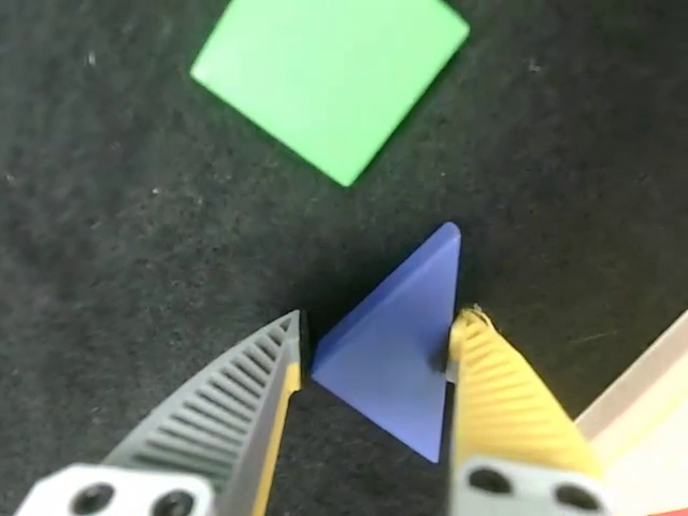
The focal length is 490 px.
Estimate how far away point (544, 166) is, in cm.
10.0
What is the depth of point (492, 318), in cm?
11.4
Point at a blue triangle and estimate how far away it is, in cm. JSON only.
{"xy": [392, 356], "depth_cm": 10.9}
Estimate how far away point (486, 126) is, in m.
0.10
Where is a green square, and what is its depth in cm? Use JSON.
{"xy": [328, 75], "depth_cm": 8.3}
